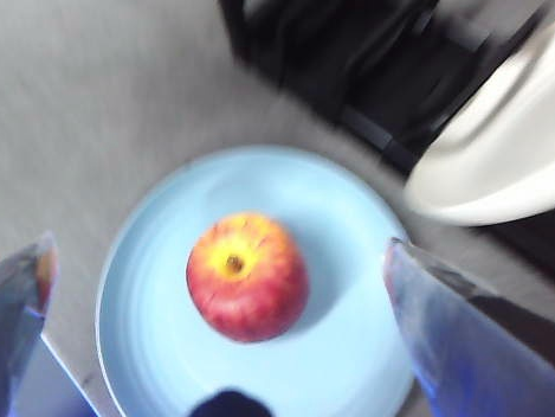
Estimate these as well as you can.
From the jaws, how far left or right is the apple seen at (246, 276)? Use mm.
Right 14 millimeters
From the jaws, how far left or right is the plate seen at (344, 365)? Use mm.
Right 74 millimeters
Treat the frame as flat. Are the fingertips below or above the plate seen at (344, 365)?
Above
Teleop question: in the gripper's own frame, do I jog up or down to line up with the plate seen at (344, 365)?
Down
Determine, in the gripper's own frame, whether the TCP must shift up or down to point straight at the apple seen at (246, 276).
Down
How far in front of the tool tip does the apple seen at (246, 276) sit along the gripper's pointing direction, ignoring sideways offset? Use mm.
129 millimeters
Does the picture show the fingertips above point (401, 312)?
Yes
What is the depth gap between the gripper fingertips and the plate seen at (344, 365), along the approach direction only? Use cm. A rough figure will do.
14 centimeters
